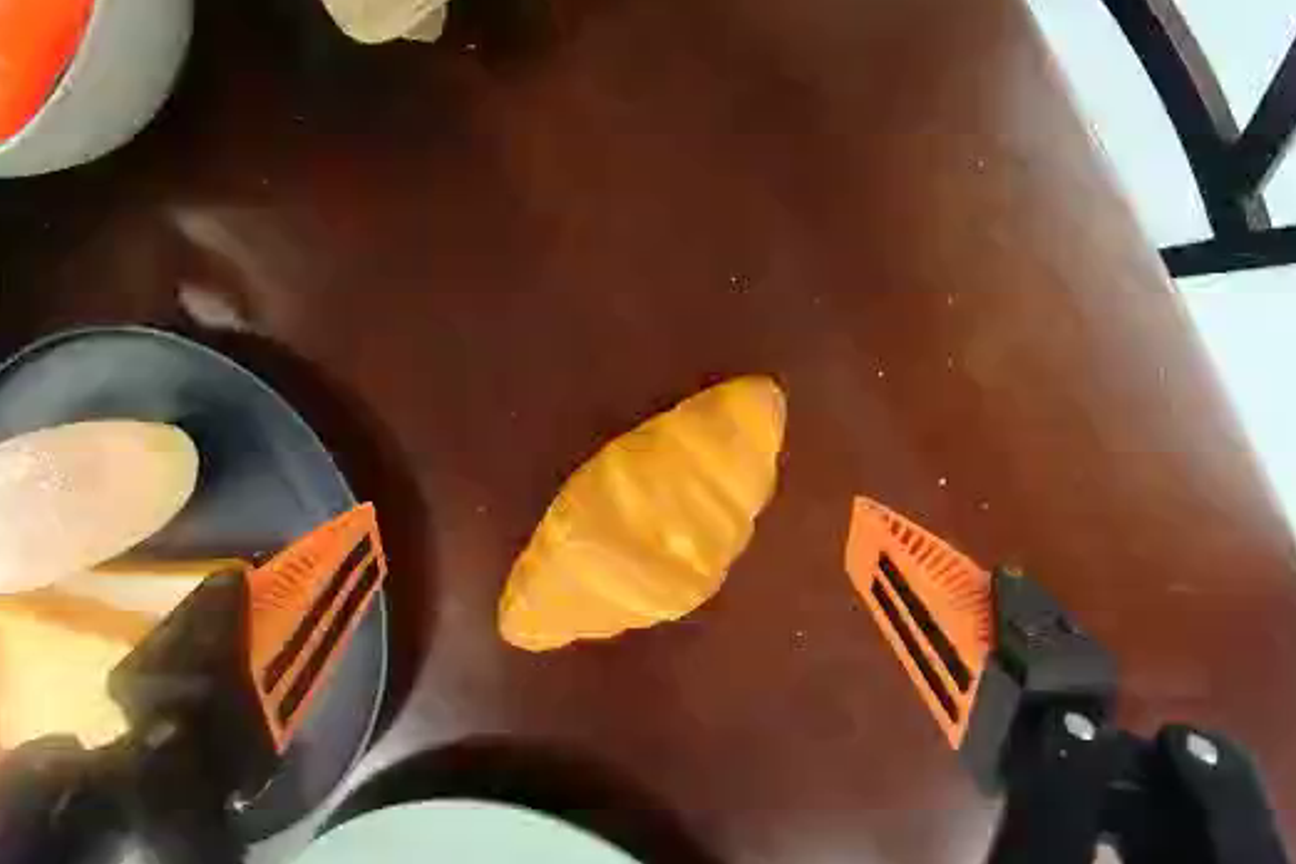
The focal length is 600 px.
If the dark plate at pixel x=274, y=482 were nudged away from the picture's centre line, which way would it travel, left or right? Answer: left
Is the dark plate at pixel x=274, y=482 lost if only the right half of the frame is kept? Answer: yes
